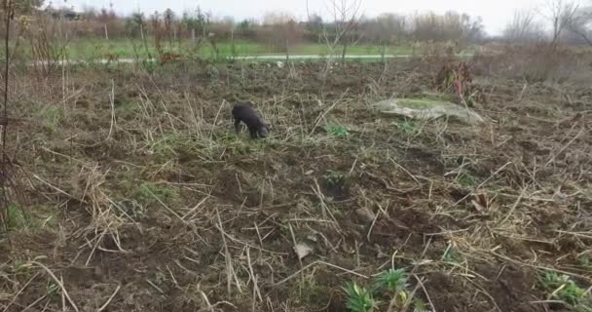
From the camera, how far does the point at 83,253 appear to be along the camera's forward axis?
225cm

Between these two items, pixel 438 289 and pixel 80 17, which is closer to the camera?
pixel 438 289

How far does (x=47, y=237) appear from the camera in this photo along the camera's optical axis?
2340mm

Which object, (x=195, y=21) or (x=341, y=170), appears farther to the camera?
(x=195, y=21)

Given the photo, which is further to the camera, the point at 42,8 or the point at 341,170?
the point at 42,8

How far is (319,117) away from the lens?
4.28 m

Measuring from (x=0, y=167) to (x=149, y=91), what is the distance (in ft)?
13.7

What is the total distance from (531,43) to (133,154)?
1299cm

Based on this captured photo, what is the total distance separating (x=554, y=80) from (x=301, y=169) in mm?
8988

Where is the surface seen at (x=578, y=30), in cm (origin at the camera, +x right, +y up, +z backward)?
(1207, 534, -1722)

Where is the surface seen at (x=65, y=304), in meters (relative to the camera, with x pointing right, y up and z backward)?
(-1.07, -0.69, -1.87)

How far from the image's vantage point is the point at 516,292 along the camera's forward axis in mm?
2033

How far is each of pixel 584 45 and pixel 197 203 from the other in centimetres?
1840

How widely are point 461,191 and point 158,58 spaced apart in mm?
6188

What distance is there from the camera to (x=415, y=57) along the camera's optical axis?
432 inches

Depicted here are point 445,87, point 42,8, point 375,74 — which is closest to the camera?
point 42,8

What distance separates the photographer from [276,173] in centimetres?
328

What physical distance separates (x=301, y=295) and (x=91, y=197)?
1.60 meters

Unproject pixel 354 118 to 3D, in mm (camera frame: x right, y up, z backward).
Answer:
(722, 459, -4945)

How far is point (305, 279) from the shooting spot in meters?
2.09

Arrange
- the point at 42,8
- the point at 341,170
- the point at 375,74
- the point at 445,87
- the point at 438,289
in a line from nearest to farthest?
the point at 438,289, the point at 341,170, the point at 42,8, the point at 445,87, the point at 375,74

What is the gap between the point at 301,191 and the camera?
2.99 meters

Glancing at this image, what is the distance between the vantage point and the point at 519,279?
2.11 meters
